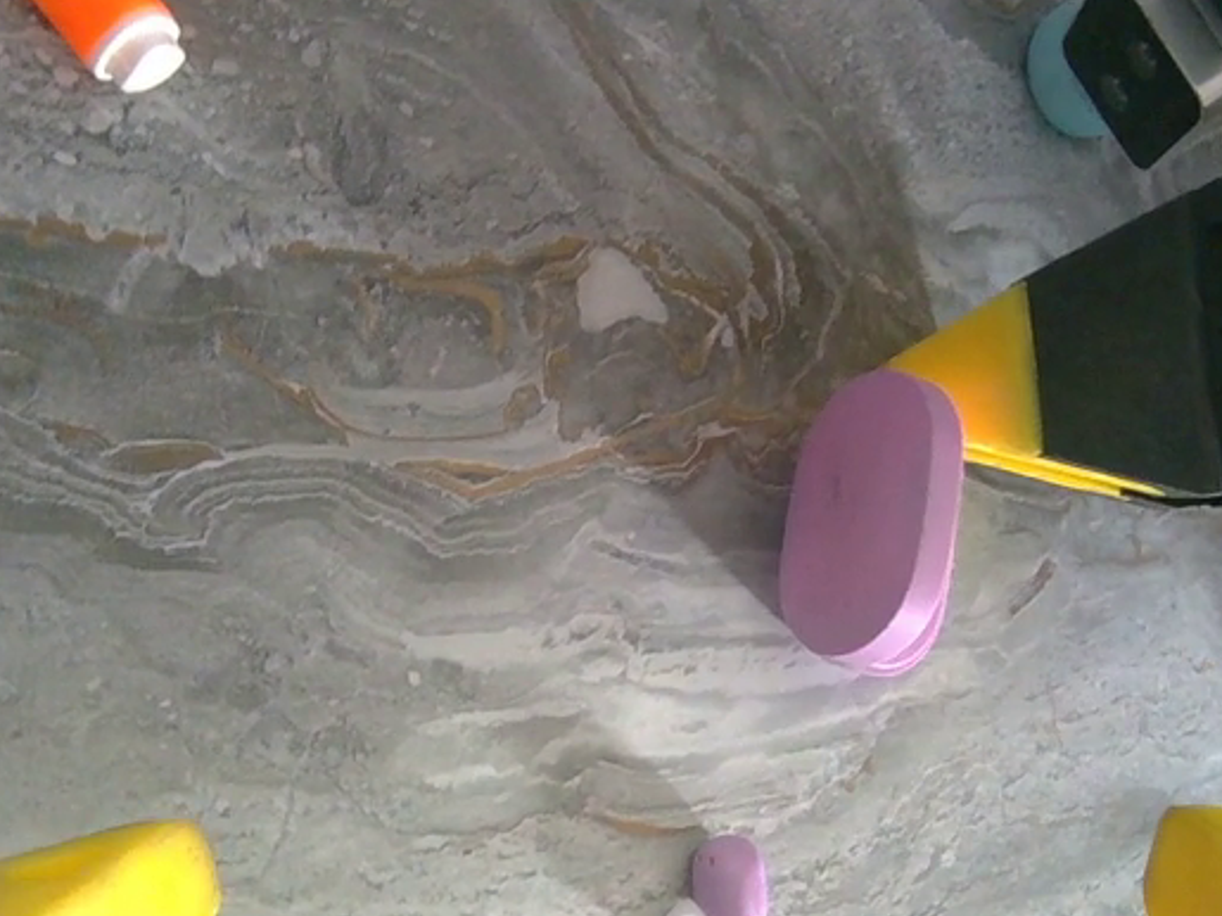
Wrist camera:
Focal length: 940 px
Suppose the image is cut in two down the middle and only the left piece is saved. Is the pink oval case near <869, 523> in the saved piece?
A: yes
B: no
B
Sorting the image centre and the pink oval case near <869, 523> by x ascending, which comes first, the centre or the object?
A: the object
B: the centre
B
